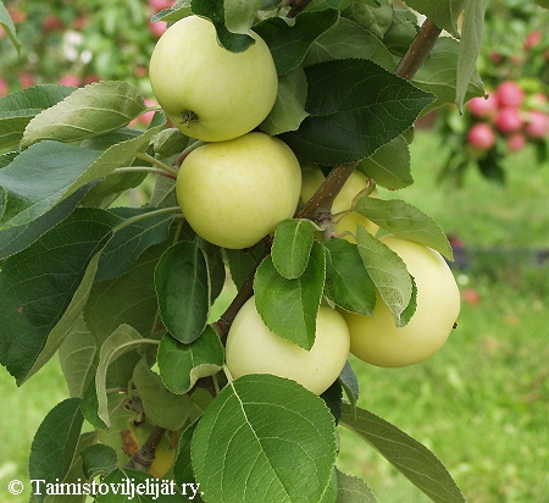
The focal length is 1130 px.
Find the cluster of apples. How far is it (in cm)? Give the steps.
Location: (270, 195)
Endpoints: (164, 34), (380, 364)
Size in the image = sqrt((380 - 164)**2 + (364 - 34)**2) = 394 px
Real size ~ 21.3 cm
Distance = focal length * real size / size in the image = 1130 * 21.3 / 394 = 61.1 cm
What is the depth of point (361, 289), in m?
0.611
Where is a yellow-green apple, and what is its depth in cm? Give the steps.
Location: (423, 320)
Endpoints: (376, 364), (443, 259)
Size in the image = sqrt((443 - 376)**2 + (364 - 259)**2) = 125 px
Real size ~ 7.0 cm
Distance = focal length * real size / size in the image = 1130 * 7.0 / 125 = 63.3 cm
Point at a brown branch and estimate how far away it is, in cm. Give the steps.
Location: (337, 171)
Endpoints: (222, 342), (427, 20)
Size in the image = sqrt((427 - 222)**2 + (342 - 20)**2) = 382 px
Real size ~ 21.5 cm
Distance = focal length * real size / size in the image = 1130 * 21.5 / 382 = 63.6 cm
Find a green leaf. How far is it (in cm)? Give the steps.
Location: (353, 111)
Endpoints: (284, 141), (412, 86)
Size in the image = sqrt((412 - 284)**2 + (141 - 86)**2) = 139 px
Real size ~ 7.7 cm
Distance = focal length * real size / size in the image = 1130 * 7.7 / 139 = 62.6 cm
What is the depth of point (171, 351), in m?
0.615
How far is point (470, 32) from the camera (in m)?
0.581
